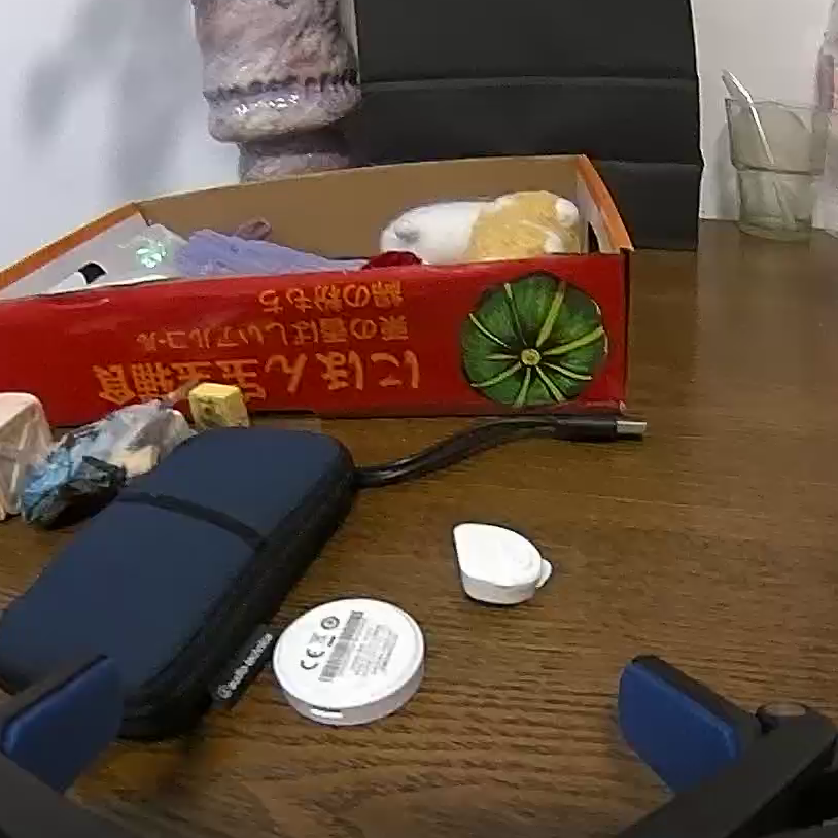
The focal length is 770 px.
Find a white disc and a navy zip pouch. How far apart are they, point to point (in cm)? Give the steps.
White disc: pixel (351, 661), depth: about 19.7 cm
Navy zip pouch: pixel (175, 561), depth: about 21.1 cm
Offset in the image plane: about 5.6 cm
Depth offset = 21.1 - 19.7 = 1.4 cm
Total distance = sqrt(offset in the image plane^2 + depth offset^2) = sqrt(5.6^2 + 1.4^2) = 5.8 cm
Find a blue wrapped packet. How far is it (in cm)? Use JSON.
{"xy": [103, 458], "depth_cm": 27.0}
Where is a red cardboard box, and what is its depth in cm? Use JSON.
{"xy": [289, 346], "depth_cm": 31.1}
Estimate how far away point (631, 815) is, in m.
0.154
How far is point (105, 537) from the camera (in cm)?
21.9
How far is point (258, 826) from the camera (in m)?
0.166
